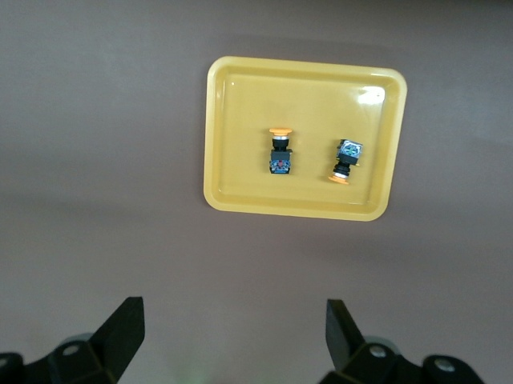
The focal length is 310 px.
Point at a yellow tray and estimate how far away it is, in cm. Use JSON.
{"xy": [330, 103], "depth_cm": 54.7}
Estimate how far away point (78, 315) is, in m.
0.65
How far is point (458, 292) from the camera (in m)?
0.62
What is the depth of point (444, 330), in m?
0.64
